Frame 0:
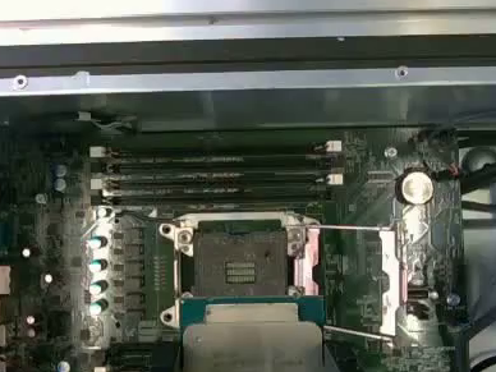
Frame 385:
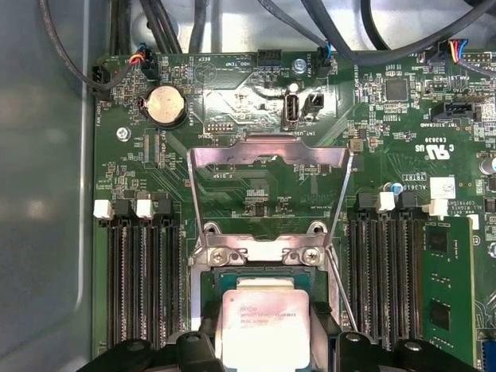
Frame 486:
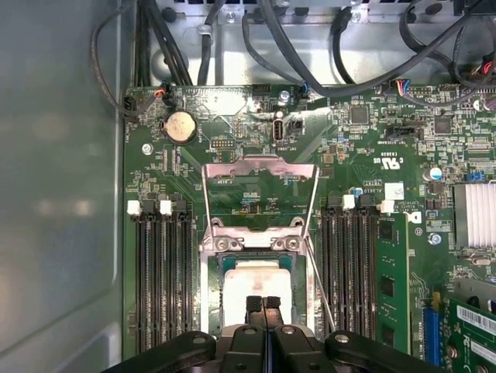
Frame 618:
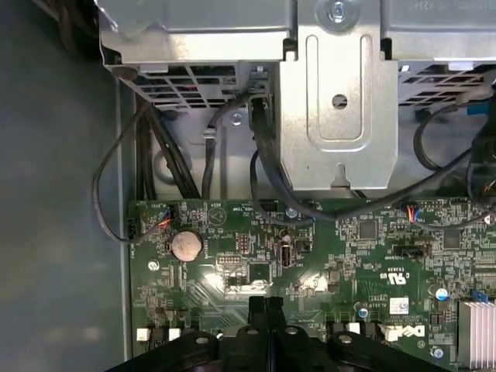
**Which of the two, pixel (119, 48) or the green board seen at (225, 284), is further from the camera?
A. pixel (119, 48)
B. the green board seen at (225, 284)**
B

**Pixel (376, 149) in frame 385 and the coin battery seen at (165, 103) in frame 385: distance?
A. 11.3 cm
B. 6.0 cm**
A

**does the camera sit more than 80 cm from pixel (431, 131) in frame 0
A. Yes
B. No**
B

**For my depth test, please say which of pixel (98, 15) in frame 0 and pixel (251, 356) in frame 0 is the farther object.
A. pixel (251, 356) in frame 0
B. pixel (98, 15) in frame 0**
B

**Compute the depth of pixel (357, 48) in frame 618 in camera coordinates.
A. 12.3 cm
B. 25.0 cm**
A

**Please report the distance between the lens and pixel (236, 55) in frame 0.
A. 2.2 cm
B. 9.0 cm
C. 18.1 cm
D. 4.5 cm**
C

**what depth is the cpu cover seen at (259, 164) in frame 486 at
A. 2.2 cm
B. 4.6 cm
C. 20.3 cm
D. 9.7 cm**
C

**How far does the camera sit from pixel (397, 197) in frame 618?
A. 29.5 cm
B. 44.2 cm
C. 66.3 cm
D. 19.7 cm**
D

